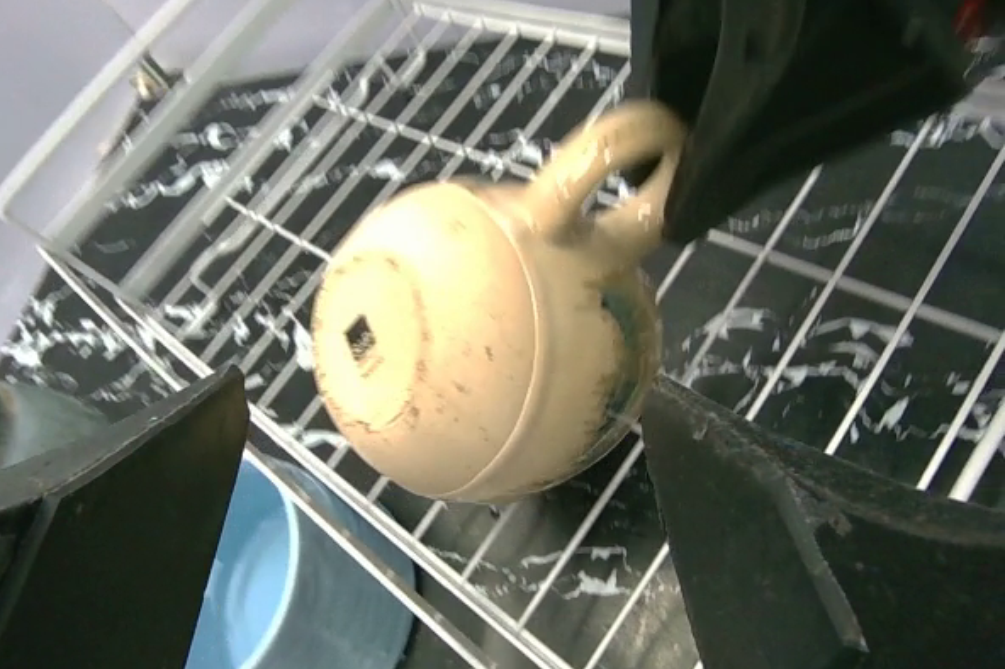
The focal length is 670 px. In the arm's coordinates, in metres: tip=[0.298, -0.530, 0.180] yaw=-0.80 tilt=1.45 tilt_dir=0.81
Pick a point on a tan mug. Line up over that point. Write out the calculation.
Tan mug: pixel (486, 330)
Where the gripper would land: (480, 437)
Error right in the picture ≈ 0.007 m
Error up in the picture ≈ 0.021 m
Picture right, in the arm's axes = (cos(yaw), sin(yaw)) = (cos(-0.80), sin(-0.80)) = (0.697, -0.717)
Picture up, in the arm's axes = (-sin(yaw), cos(yaw)) = (0.717, 0.697)
Move = error right × picture right + error up × picture up = 0.007 × (0.697, -0.717) + 0.021 × (0.717, 0.697) = (0.020, 0.010) m
Target = tip + move = (0.298, -0.530) + (0.020, 0.010) = (0.318, -0.520) m
Distance to move = √(0.020² + 0.010²) = 0.022 m
Lined up before the move (within 0.02 m)? 0.022 ≥ 0.02, so no
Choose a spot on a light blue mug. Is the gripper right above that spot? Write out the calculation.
Light blue mug: pixel (301, 632)
Where the gripper would land: (480, 437)
Error right in the picture ≈ -0.086 m
Error up in the picture ≈ -0.035 m
Picture right, in the arm's axes = (cos(yaw), sin(yaw)) = (cos(-0.80), sin(-0.80)) = (0.697, -0.717)
Picture up, in the arm's axes = (-sin(yaw), cos(yaw)) = (0.717, 0.697)
Move = error right × picture right + error up × picture up = -0.086 × (0.697, -0.717) + (-0.035) × (0.717, 0.697) = (-0.085, 0.037) m
Target = tip + move = (0.298, -0.530) + (-0.085, 0.037) = (0.213, -0.493) m
Distance to move = √((-0.085)² + 0.037²) = 0.093 m
Lined up (within 0.02 m)? 0.093 ≥ 0.02, so no
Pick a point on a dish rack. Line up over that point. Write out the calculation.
Dish rack: pixel (294, 236)
Where the gripper would land: (480, 437)
Error right in the picture ≈ -0.166 m
Error up in the picture ≈ 0.208 m
Picture right, in the arm's axes = (cos(yaw), sin(yaw)) = (cos(-0.80), sin(-0.80)) = (0.697, -0.717)
Picture up, in the arm's axes = (-sin(yaw), cos(yaw)) = (0.717, 0.697)
Move = error right × picture right + error up × picture up = -0.166 × (0.697, -0.717) + 0.208 × (0.717, 0.697) = (0.033, 0.264) m
Target = tip + move = (0.298, -0.530) + (0.033, 0.264) = (0.331, -0.266) m
Distance to move = √(0.033² + 0.264²) = 0.266 m
Lined up before the move (within 0.02 m)? 0.266 ≥ 0.02, so no
